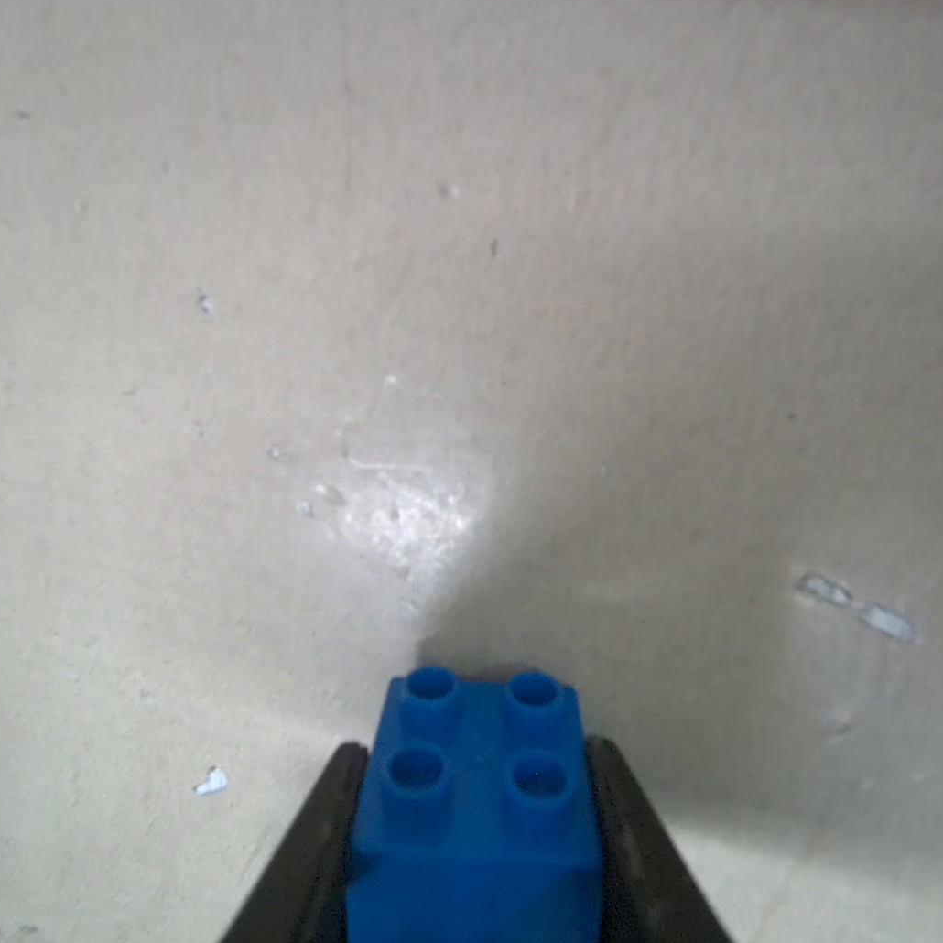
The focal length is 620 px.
### How far would my fingertips travel in a straight line to get to the blue lego at x=471, y=850? (in m)
0.02 m

